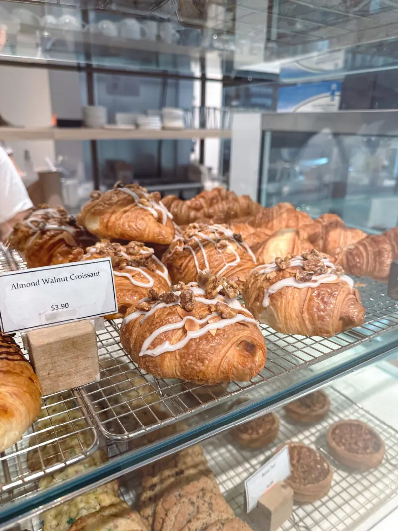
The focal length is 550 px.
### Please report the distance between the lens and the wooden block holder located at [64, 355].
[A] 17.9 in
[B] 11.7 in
A

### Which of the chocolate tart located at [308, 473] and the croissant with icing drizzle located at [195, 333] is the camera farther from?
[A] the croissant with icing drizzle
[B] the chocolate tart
B

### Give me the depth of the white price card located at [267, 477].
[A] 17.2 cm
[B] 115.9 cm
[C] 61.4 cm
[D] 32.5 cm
C

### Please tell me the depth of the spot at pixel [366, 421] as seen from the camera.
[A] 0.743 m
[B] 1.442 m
A

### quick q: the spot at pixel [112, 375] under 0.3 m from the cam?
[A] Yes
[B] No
B

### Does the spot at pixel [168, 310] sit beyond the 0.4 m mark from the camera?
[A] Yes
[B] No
A

